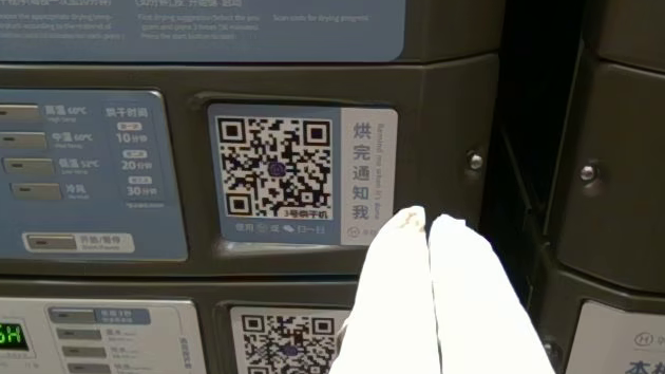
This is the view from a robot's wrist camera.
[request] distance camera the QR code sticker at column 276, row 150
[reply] About 37.7 cm.
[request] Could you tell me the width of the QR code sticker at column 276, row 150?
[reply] About 6.2 cm.
